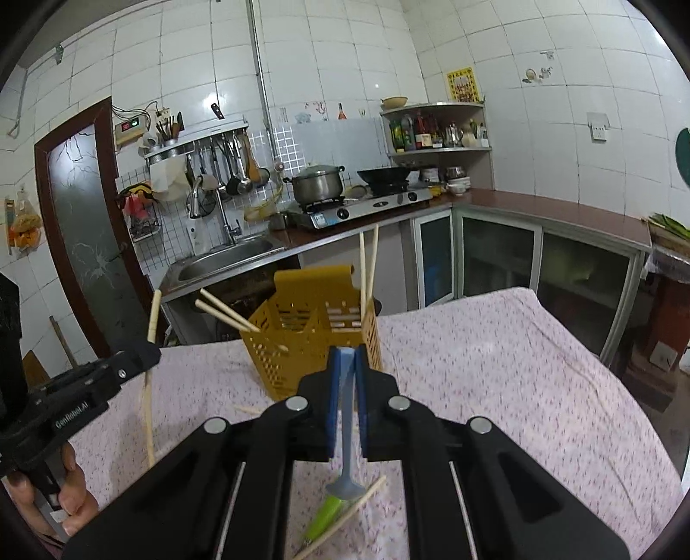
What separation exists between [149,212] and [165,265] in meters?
0.326

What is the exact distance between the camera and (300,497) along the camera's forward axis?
0.208 metres

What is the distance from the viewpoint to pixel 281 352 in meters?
0.295

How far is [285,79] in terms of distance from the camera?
1.244 metres

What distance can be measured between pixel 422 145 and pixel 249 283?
1.399m

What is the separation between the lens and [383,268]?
1.347 meters

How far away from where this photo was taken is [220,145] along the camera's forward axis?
1.168m

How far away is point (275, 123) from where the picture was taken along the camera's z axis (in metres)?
1.324

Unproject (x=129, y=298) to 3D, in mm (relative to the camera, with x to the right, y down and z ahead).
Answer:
(-1303, 92, 1205)

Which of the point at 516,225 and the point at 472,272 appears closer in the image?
the point at 516,225

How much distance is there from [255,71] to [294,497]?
1831 mm

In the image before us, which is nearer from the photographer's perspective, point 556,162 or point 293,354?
point 293,354

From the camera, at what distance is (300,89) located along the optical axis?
51.60 inches

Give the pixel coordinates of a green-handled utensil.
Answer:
[325,515]

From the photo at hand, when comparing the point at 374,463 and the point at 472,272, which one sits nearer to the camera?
the point at 374,463

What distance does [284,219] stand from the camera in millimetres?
1391

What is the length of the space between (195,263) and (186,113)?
2.868ft

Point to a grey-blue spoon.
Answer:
(345, 435)

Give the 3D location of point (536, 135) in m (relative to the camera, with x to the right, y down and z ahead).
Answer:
(1.183, -0.912, 1.134)
